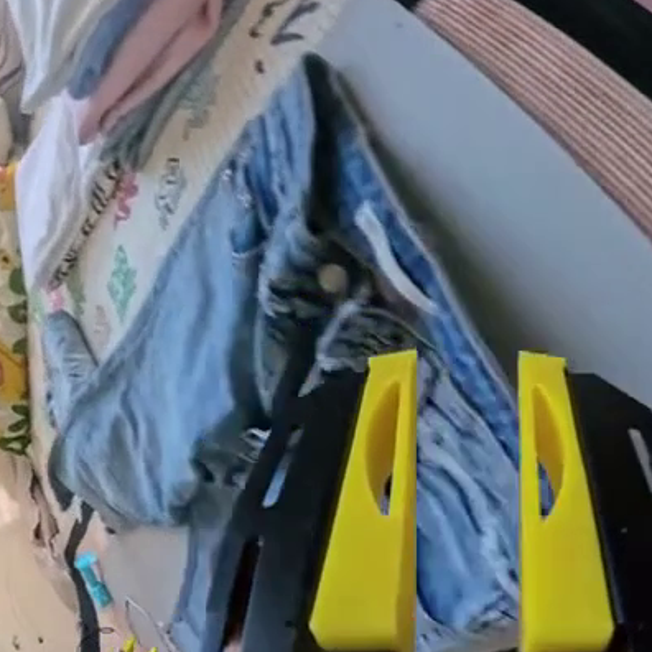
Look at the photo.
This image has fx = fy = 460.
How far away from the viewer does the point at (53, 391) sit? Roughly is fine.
28 in
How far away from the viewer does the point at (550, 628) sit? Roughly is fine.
2 in
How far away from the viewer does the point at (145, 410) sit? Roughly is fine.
22 in
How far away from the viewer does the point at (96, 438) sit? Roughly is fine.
24 in
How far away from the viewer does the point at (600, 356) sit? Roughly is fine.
7 in
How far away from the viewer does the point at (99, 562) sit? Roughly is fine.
41 in
